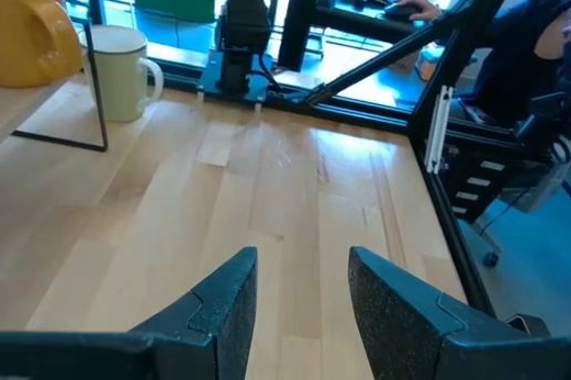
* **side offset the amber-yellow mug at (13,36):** 0.24 m left.
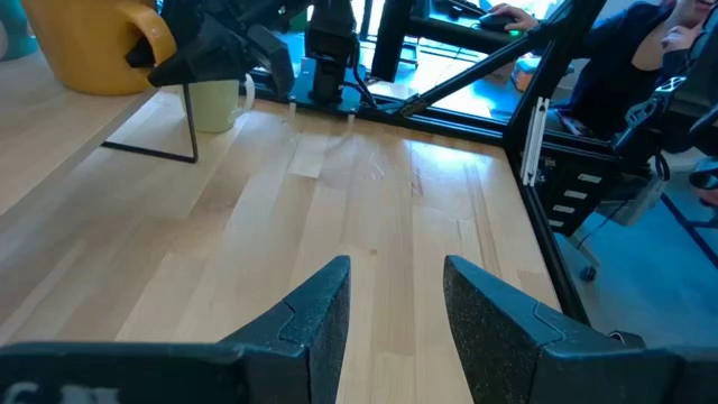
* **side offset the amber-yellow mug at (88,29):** 0.24 m left.
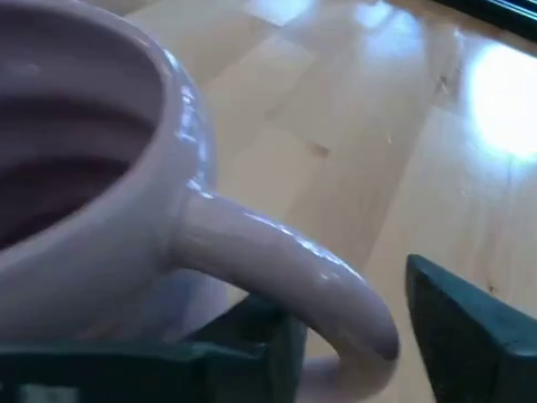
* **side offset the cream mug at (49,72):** 0.09 m left.
